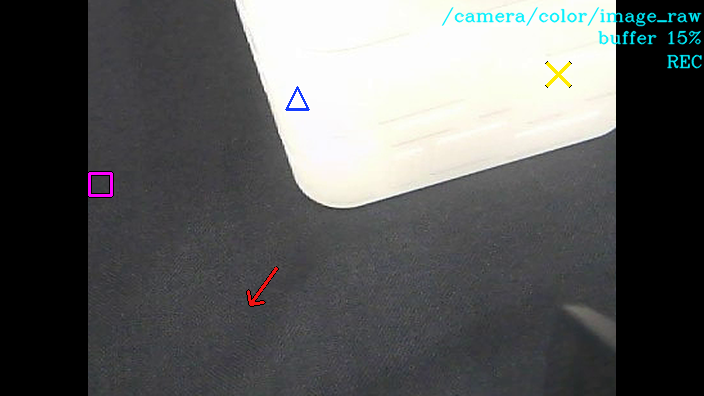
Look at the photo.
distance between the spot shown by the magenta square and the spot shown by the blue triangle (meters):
0.176
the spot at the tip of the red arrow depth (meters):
0.358
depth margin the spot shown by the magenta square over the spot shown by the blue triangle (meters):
0.106
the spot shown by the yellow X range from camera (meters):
0.324
